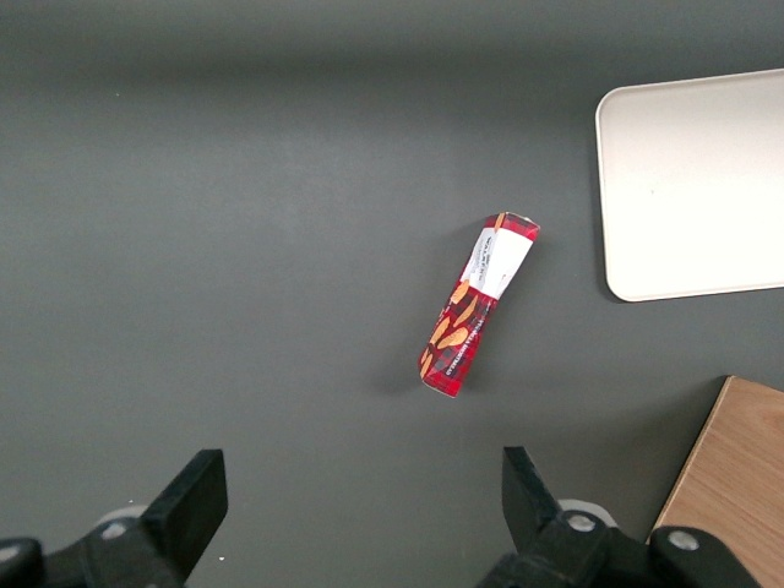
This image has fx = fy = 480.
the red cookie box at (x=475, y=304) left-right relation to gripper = right
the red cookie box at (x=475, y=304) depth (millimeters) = 528
